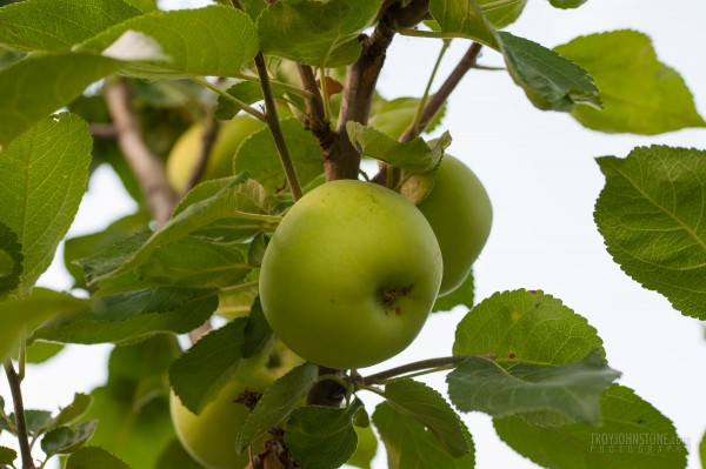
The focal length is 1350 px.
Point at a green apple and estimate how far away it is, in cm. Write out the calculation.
Position in the image: (350, 274)
Edges: (307, 359), (392, 192)
Apparent size = sqrt((392 - 307)^2 + (359 - 192)^2) = 187 px
True size: about 6.7 cm
Depth = focal length * true size / apparent size = 1350 * 6.7 / 187 = 48.4 cm
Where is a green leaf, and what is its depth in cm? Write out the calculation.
Position in the image: (133, 316)
Edges: (30, 337), (215, 302)
Apparent size = sqrt((215 - 30)^2 + (337 - 302)^2) = 188 px
True size: about 7.9 cm
Depth = focal length * true size / apparent size = 1350 * 7.9 / 188 = 56.7 cm
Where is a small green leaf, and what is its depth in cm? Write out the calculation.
Position in the image: (188, 41)
Edges: (84, 44), (257, 40)
Apparent size = sqrt((257 - 84)^2 + (44 - 40)^2) = 173 px
True size: about 6.1 cm
Depth = focal length * true size / apparent size = 1350 * 6.1 / 173 = 47.6 cm
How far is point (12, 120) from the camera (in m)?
0.42
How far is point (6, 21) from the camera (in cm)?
49.4
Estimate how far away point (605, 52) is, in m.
0.65
